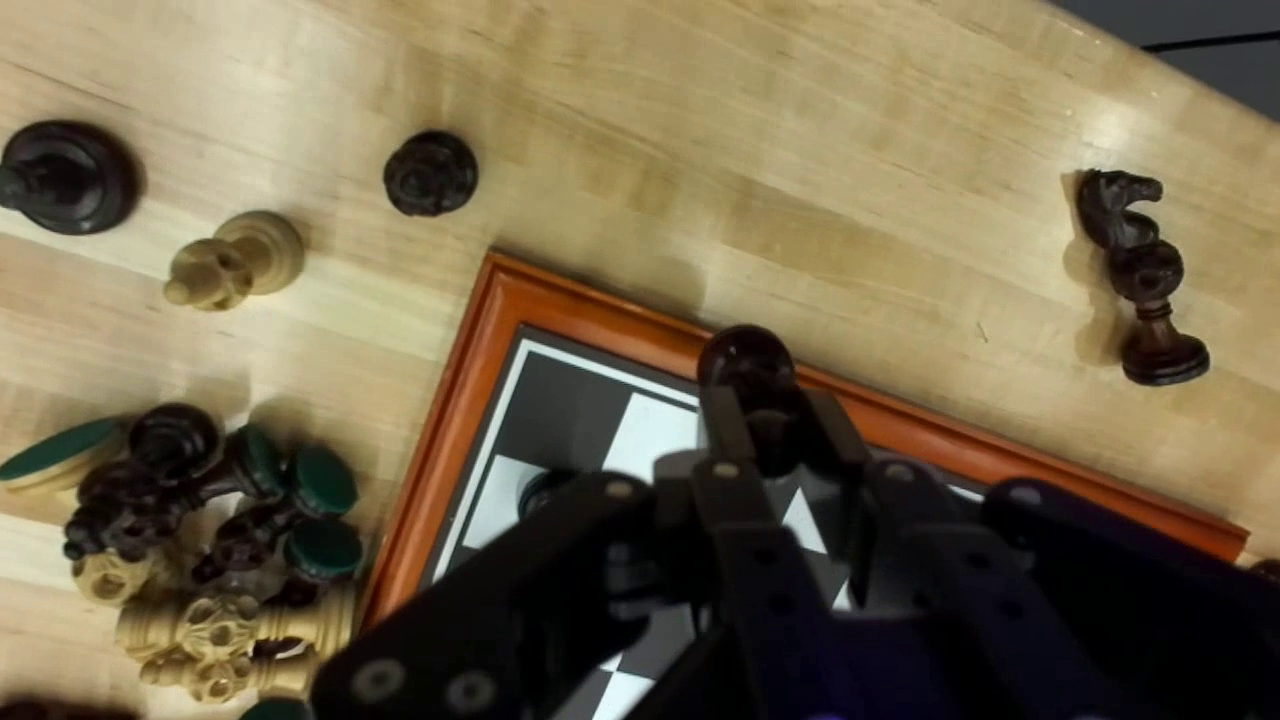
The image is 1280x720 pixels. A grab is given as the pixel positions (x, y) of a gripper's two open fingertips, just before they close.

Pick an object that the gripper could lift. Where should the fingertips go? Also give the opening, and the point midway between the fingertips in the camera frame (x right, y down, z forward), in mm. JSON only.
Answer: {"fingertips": [[361, 163], [510, 178]], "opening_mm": 46, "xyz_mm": [-65, -61, 236]}

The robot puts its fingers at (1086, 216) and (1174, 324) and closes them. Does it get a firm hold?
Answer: No

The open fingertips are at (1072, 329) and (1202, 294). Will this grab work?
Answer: Yes

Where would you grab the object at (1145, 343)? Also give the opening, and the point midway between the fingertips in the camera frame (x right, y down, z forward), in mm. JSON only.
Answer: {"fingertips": [[1058, 313], [1205, 231]], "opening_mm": 71, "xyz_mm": [206, -37, 307]}

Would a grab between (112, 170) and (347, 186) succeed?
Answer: No

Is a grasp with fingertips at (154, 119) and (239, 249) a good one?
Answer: No

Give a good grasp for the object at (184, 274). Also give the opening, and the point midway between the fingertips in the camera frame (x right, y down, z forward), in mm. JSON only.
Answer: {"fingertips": [[203, 200], [282, 320]], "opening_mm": 43, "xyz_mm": [-125, -31, 232]}

